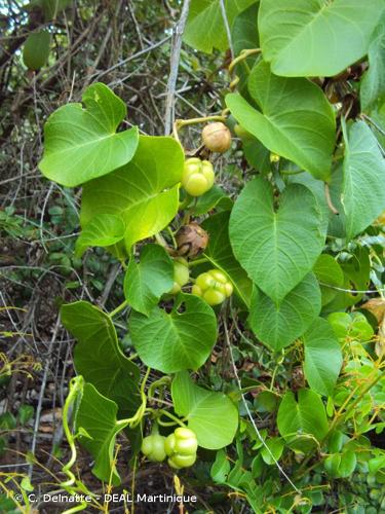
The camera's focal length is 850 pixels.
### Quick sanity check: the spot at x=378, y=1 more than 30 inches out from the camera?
no

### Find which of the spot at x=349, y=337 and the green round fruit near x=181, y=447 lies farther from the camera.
the spot at x=349, y=337

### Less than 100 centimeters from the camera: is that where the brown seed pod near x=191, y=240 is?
yes

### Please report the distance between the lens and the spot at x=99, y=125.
53.6 centimeters

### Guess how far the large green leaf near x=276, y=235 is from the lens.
53.1 centimeters

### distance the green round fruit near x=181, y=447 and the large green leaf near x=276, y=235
14.2 centimeters

